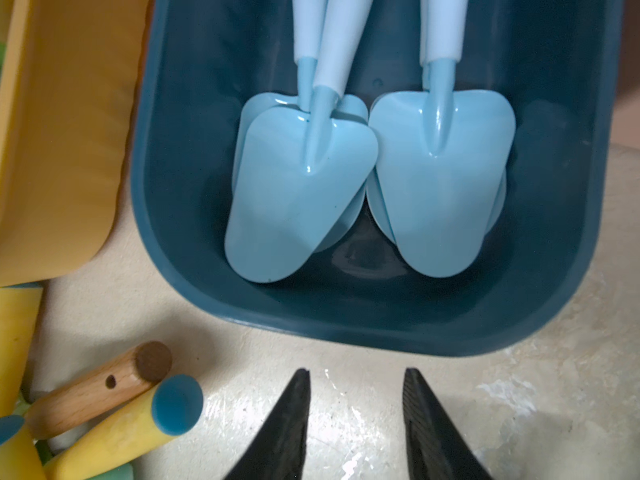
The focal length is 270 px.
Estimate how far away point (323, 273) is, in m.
0.15
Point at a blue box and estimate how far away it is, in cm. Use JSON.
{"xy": [541, 47], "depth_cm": 12.5}
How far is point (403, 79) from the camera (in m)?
0.16
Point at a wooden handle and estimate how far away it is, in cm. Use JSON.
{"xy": [135, 371], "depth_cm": 13.0}
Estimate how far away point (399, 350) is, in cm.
9.1
